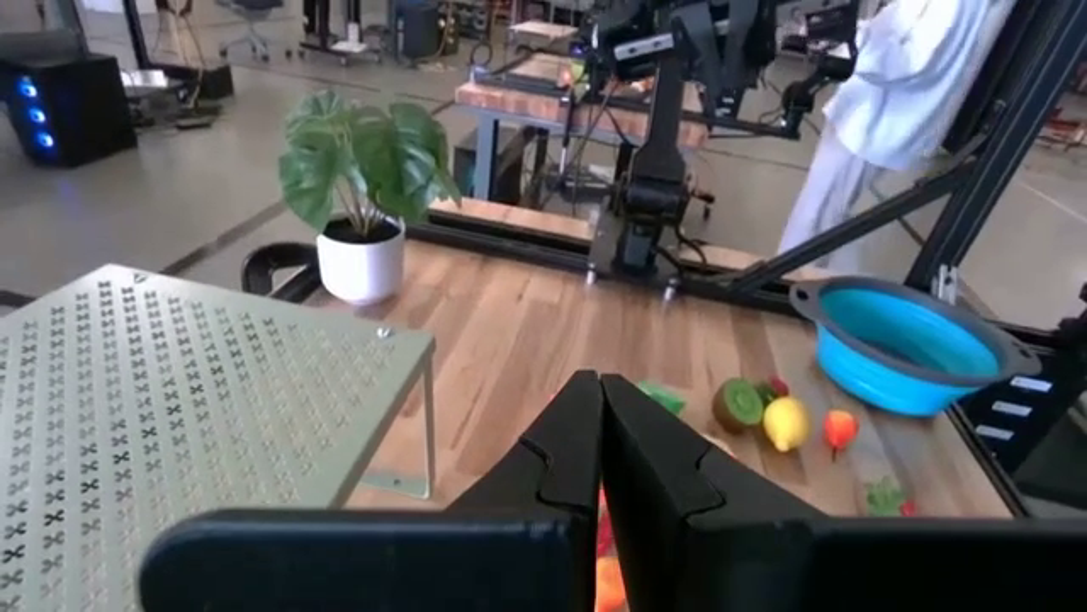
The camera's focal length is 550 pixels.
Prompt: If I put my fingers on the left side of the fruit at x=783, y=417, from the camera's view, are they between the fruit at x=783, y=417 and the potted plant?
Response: Yes

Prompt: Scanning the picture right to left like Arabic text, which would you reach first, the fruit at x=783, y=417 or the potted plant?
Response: The fruit

